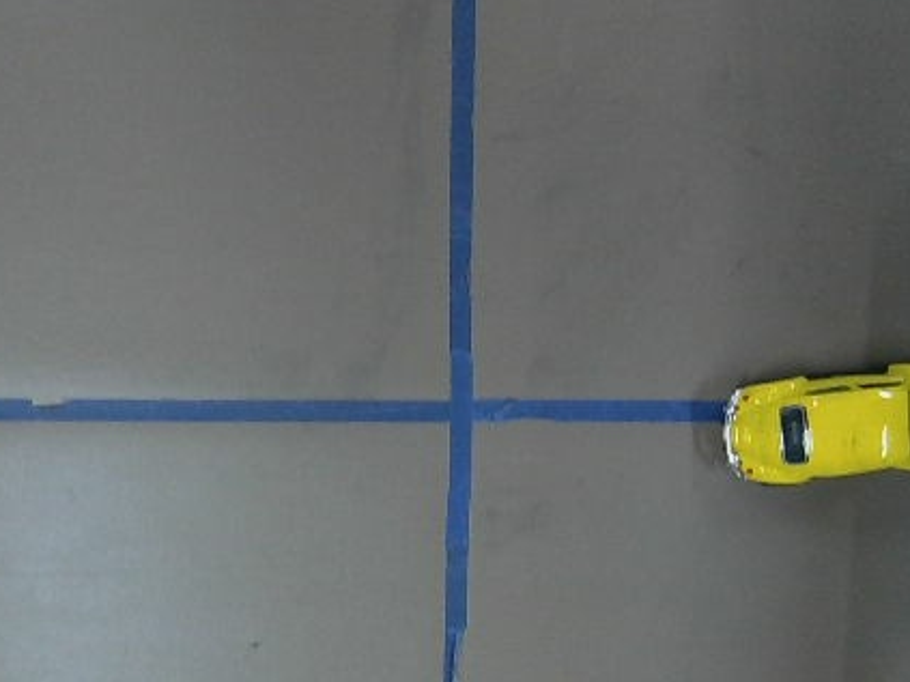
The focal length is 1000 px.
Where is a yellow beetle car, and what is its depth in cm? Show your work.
Position in the image: (797, 429)
Opposite edges: (843, 378), (852, 474)
Size in pixels = sqrt((852 - 843)**2 + (474 - 378)**2) = 96 px
True size ~ 4.2 cm
Distance from the camera = focal length * true size / size in pixels = 1000 * 4.2 / 96 = 43.8 cm
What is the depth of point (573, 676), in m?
0.474
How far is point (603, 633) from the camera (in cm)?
47.1
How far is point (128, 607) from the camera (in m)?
0.462
